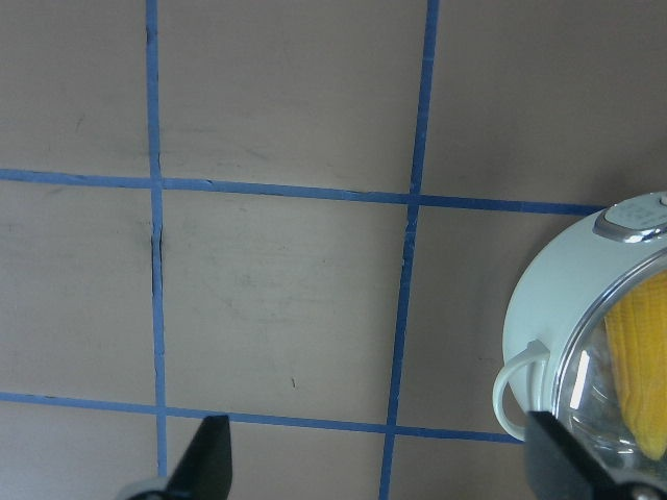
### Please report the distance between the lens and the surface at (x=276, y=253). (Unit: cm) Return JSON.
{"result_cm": 45.7}

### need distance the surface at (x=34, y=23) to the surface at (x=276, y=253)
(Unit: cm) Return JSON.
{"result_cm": 29.3}

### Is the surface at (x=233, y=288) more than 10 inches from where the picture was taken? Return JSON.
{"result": true}

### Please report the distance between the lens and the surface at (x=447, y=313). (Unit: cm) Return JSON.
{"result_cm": 46.3}

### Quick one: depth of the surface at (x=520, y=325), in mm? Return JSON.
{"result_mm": 379}

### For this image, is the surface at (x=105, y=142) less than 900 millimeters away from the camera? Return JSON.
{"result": true}

